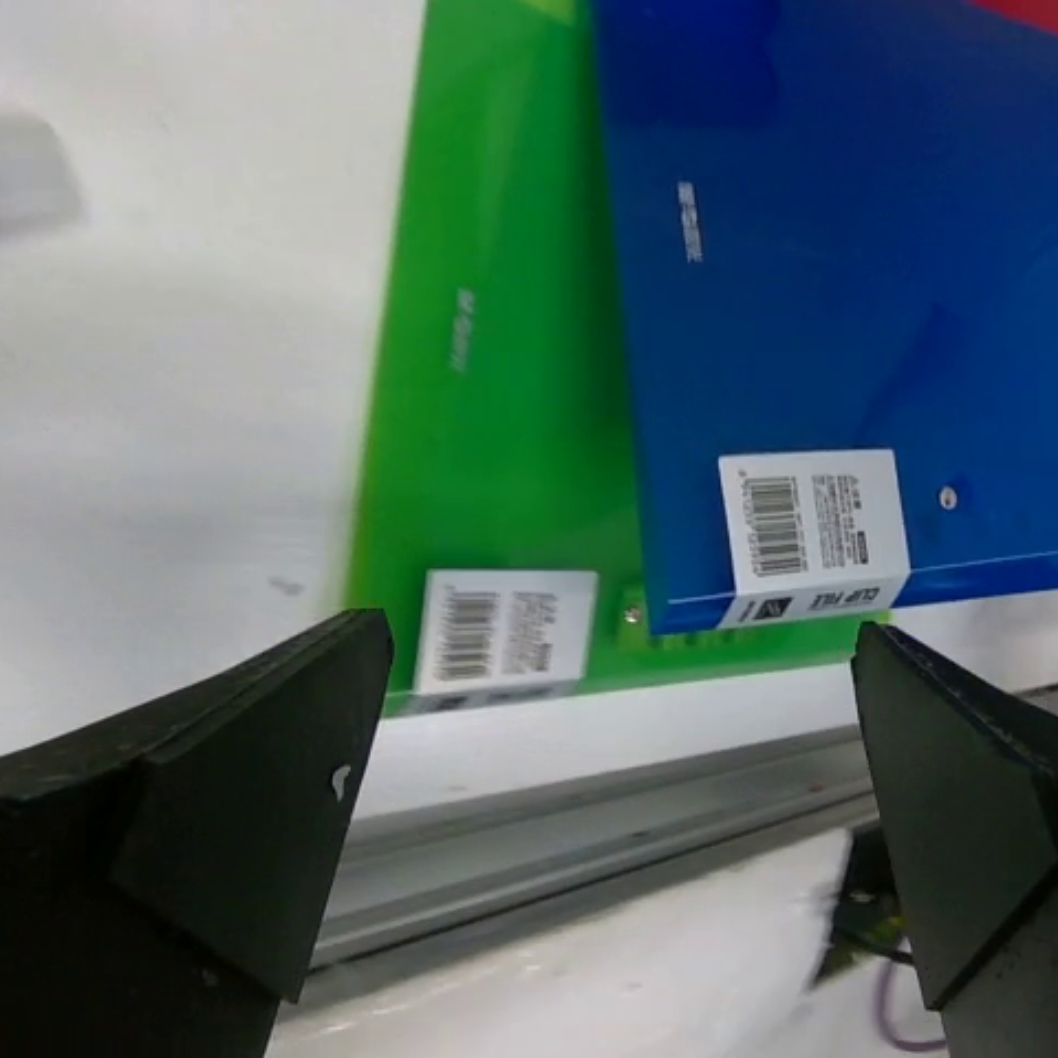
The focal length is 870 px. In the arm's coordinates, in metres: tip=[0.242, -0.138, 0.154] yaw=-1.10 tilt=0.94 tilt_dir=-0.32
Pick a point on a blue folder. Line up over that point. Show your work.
Blue folder: at (931, 263)
Spot straight below the gripper: (284, 492)
Gap right in the image ≈ 0.217 m
Gap up in the image ≈ 0.066 m
Image right, in the arm's axes = (cos(yaw), sin(yaw)) = (cos(-1.10), sin(-1.10)) = (0.454, -0.891)
Image up, in the arm's axes = (-sin(yaw), cos(yaw)) = (0.891, 0.454)
Move = gap right × image right + gap up × image up = 0.217 × (0.454, -0.891) + 0.066 × (0.891, 0.454) = (0.157, -0.163) m
Target = tip + move = (0.242, -0.138) + (0.157, -0.163) = (0.399, -0.301) m
Length of the move = √(0.157² + (-0.163)²) = 0.226 m
Already lined up (within 0.02 m)? 0.226 ≥ 0.02, so no
